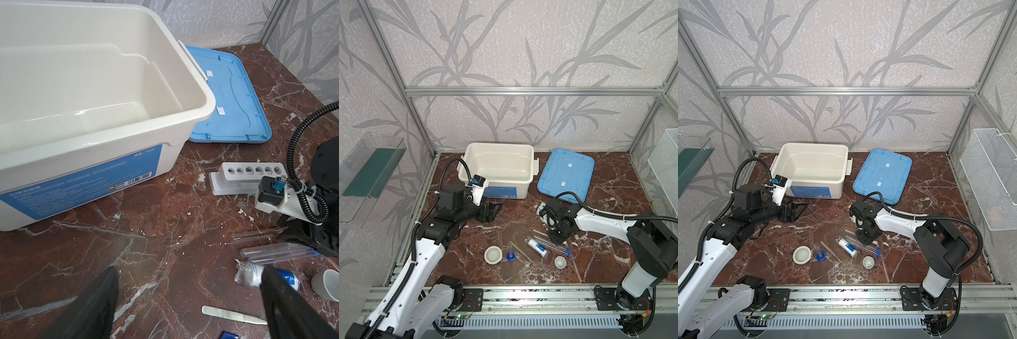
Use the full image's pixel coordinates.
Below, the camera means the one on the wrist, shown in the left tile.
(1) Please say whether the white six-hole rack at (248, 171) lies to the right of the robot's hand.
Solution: Yep.
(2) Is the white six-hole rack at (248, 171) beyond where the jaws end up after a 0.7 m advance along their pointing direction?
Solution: Nope.
